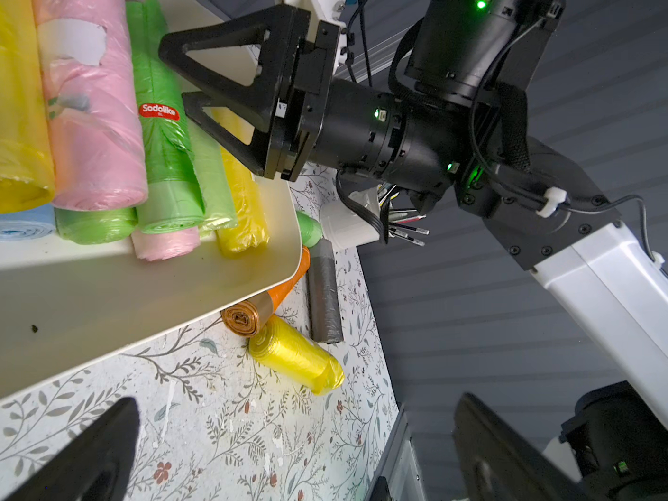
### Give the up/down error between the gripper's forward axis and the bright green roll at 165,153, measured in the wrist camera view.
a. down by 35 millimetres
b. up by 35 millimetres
b. up by 35 millimetres

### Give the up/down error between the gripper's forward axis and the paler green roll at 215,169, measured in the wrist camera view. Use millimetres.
up by 2 millimetres

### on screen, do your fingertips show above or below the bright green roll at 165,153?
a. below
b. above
a. below

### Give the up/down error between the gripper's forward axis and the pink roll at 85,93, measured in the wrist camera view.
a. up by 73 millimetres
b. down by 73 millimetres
a. up by 73 millimetres

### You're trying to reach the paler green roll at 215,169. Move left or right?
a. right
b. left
b. left

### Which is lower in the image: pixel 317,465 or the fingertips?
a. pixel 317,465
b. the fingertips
a. pixel 317,465

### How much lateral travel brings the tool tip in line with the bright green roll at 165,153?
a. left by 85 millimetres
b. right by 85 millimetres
a. left by 85 millimetres

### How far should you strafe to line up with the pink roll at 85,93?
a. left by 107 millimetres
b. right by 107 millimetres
a. left by 107 millimetres

